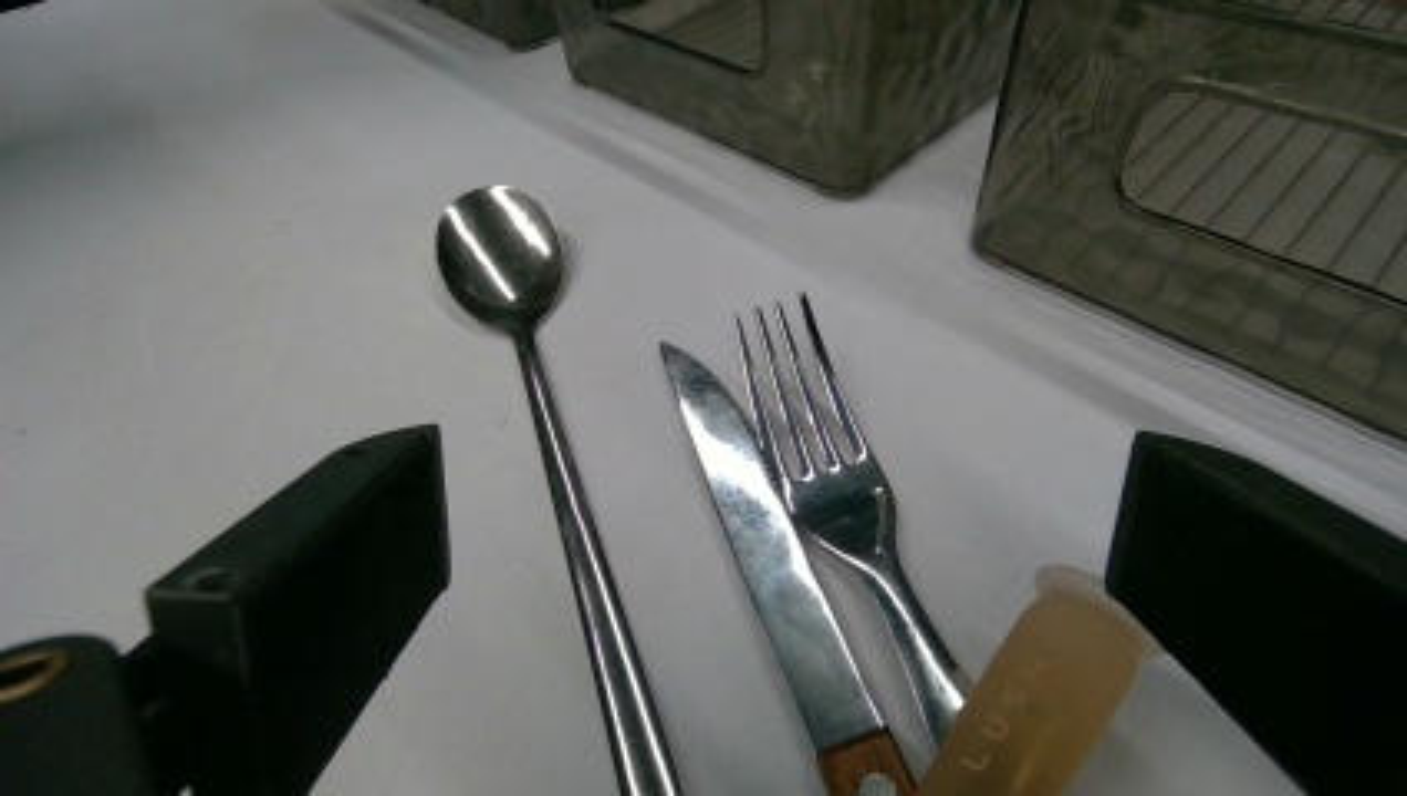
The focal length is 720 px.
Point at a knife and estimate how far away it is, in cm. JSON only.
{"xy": [857, 751], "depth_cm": 11.9}
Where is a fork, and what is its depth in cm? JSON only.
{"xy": [834, 485], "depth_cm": 15.9}
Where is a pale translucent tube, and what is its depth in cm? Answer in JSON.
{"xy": [1056, 678], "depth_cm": 10.7}
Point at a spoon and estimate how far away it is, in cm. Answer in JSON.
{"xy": [496, 237], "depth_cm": 21.0}
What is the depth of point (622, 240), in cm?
22.7
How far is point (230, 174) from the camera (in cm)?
27.8
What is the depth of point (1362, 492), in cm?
14.8
